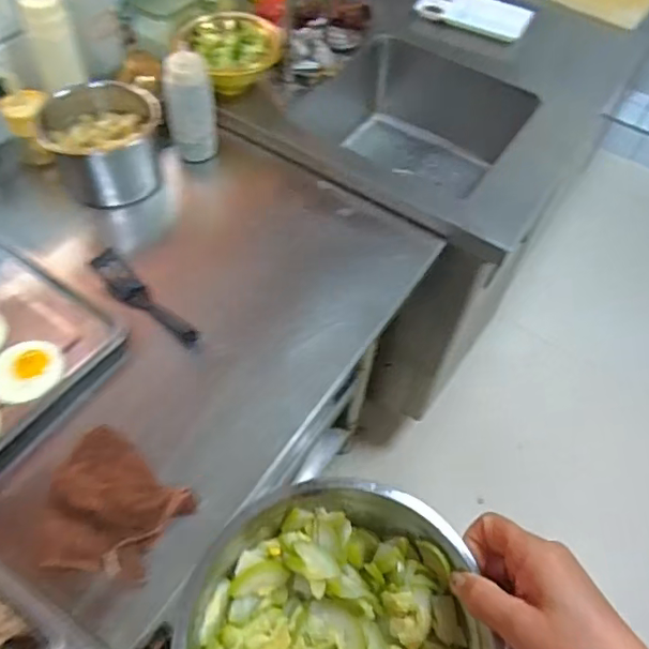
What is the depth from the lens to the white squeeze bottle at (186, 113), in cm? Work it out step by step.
Edges: (181, 49), (199, 163)
Real size across the line of sight: about 18.4 cm
Size in the image = sqrt((199 - 181)^2 + (163 - 49)^2) = 115 px
Focal length: about 600 px
Distance from the camera = focal length * real size / size in the image = 600 * 18.4 / 115 = 96.0 cm
